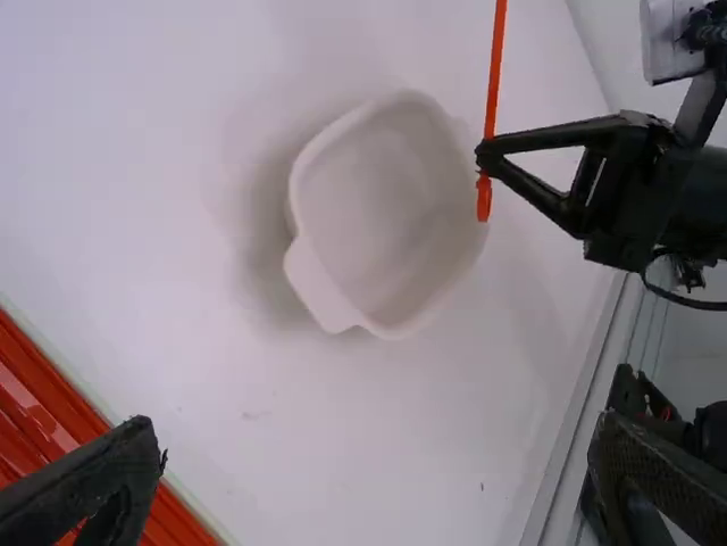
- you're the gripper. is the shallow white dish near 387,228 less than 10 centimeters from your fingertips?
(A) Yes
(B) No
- B
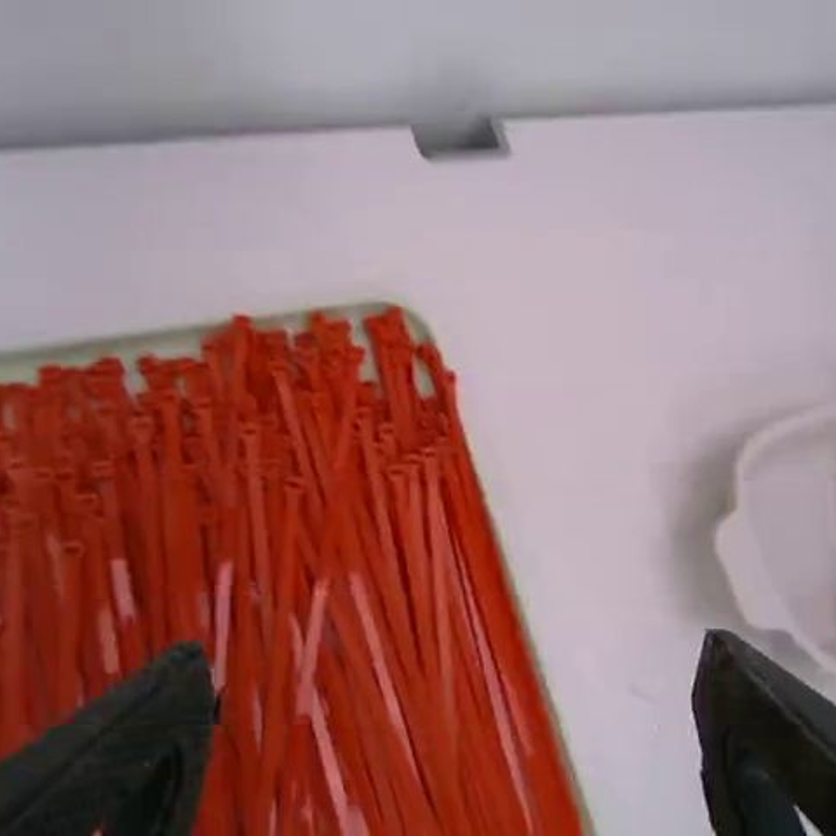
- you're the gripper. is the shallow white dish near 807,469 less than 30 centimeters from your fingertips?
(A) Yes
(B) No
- B
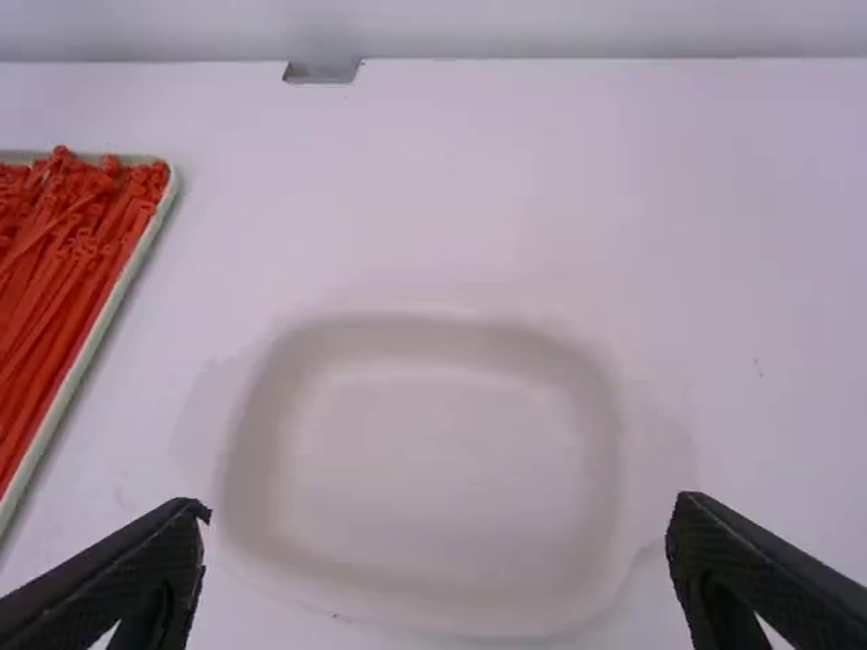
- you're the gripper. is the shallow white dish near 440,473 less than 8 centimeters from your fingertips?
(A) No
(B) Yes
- A
